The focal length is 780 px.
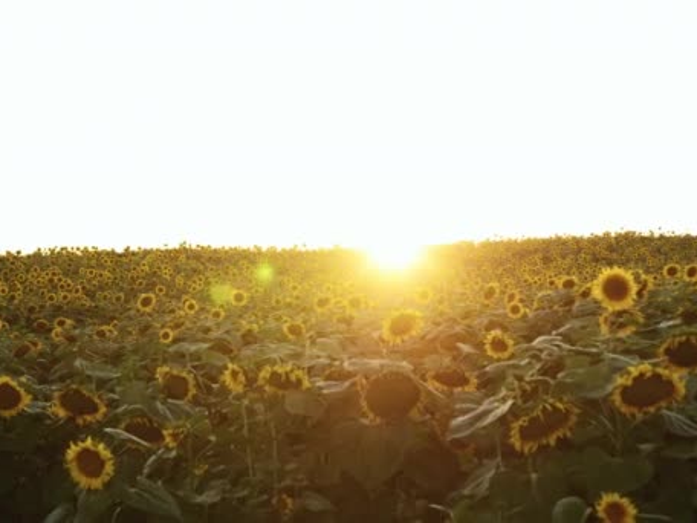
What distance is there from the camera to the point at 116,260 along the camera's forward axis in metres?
26.3

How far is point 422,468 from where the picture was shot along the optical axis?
9.69 feet

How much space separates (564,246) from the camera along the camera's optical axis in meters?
35.0

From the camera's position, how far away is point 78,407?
3.49 metres

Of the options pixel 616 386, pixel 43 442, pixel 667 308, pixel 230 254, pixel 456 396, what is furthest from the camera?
pixel 230 254

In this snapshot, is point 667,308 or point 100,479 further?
point 667,308

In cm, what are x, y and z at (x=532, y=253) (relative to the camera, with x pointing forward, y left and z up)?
(3498, -818, 37)

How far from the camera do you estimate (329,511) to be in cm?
323

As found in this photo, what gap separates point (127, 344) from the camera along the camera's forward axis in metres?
6.14

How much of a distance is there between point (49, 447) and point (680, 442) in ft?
9.33

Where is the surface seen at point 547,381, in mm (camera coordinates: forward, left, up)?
(2842, -720, -433)

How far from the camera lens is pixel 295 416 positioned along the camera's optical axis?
3335mm

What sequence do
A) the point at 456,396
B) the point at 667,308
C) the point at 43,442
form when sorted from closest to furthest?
the point at 456,396 < the point at 43,442 < the point at 667,308

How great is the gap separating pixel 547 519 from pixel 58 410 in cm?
216

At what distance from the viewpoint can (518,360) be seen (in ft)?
10.9

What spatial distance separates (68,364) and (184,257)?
955 inches

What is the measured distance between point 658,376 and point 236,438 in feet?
5.90

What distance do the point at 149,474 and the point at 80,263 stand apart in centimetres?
2387

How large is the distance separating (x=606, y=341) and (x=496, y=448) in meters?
0.83

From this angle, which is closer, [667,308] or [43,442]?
[43,442]

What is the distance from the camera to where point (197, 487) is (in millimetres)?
3289

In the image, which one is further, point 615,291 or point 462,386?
point 615,291

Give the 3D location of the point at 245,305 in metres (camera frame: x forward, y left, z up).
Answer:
(12.35, 1.64, -0.69)
